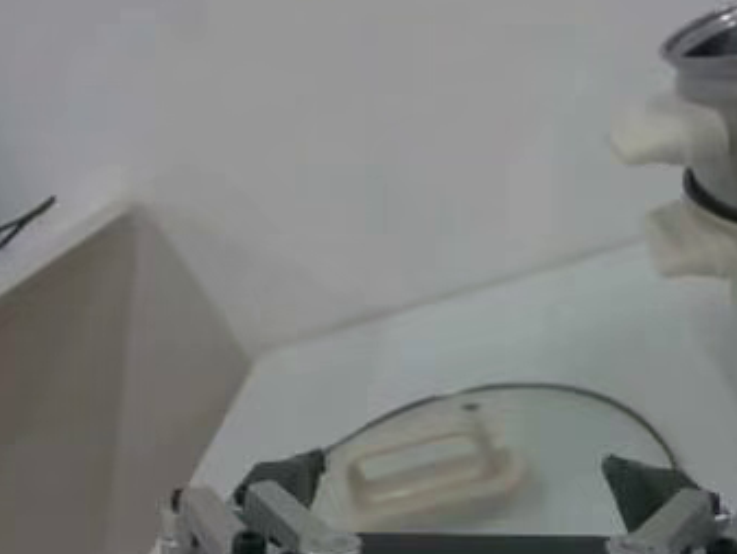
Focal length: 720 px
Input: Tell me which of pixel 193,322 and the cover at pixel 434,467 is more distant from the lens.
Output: pixel 193,322
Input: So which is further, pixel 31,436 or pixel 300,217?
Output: pixel 31,436
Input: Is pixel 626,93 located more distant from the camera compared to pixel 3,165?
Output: No
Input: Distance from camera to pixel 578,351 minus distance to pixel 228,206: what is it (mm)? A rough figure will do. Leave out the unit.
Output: -192
